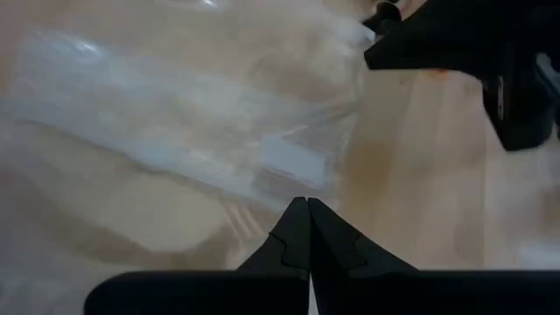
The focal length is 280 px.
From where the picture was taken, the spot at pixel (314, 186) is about 6.7 in away.
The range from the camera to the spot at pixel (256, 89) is 6.8 in.
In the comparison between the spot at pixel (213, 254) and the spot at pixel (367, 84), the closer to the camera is the spot at pixel (213, 254).
